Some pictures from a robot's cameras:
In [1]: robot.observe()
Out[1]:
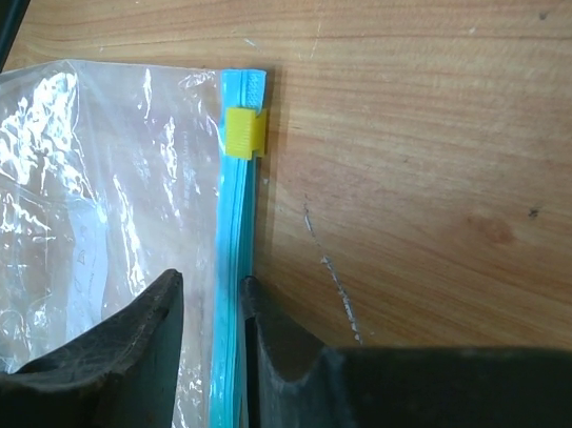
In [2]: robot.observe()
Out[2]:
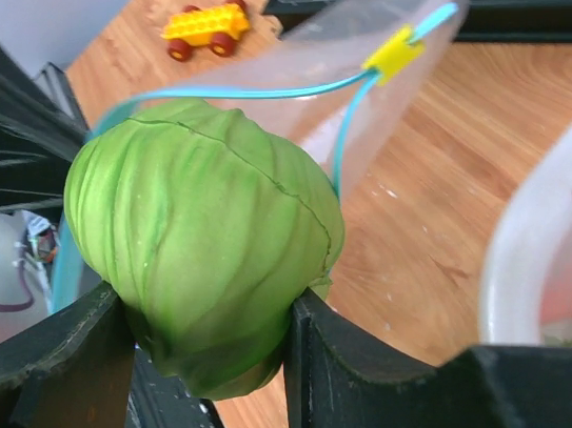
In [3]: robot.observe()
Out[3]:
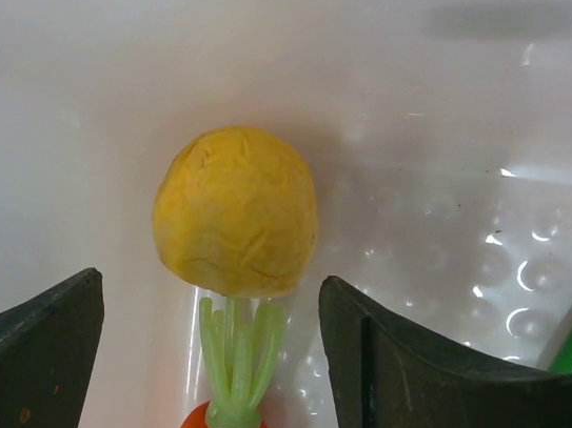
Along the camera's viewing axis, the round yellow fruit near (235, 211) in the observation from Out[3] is one hundred thirty-five millimetres out.
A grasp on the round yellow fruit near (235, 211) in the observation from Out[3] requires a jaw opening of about fifty-two millimetres.
